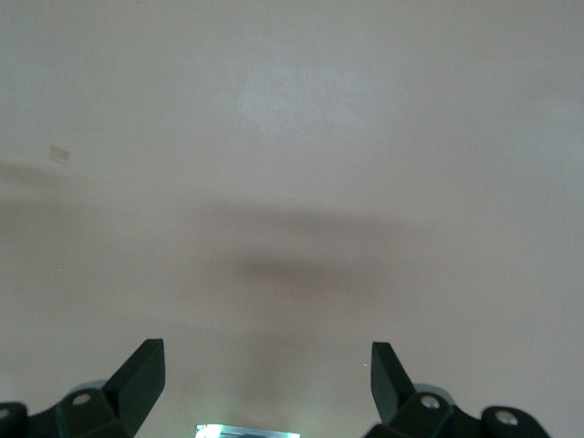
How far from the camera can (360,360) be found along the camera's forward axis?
2.070ft

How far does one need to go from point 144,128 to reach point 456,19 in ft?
1.628

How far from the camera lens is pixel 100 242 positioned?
0.584 m

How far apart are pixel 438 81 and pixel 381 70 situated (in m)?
0.088

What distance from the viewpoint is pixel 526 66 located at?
528 millimetres

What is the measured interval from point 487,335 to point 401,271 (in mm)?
202

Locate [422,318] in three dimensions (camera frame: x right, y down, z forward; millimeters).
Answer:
(223, 172, 614)

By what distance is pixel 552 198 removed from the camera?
1.870 feet

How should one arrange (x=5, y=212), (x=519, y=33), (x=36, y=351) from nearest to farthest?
(x=519, y=33) < (x=5, y=212) < (x=36, y=351)

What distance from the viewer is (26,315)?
0.611 metres

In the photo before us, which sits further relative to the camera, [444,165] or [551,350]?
[551,350]

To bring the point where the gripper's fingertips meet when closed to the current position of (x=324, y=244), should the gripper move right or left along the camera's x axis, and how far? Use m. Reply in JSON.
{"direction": "right", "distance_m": 0.060}

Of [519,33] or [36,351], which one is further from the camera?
[36,351]

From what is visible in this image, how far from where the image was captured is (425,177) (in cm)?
56.3

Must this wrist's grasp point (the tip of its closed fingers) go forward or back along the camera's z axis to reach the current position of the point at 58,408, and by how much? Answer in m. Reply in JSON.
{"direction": "back", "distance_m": 0.054}

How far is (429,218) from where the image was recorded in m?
0.577

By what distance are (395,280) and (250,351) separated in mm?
284

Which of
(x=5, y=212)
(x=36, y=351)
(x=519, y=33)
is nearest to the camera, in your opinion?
(x=519, y=33)

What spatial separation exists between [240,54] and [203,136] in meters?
0.135

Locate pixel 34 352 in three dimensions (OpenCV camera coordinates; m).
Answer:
(-0.466, 0.237, 0.627)

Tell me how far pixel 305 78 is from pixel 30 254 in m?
0.536

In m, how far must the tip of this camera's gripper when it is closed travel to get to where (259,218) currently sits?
0.420

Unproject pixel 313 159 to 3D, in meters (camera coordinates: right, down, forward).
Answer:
(0.030, -0.096, 0.557)

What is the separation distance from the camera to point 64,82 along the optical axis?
1.744ft

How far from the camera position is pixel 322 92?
0.536 m

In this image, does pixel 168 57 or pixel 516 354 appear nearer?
pixel 168 57

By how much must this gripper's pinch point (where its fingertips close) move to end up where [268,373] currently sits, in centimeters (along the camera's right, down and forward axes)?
(-3.5, 21.7, 47.2)
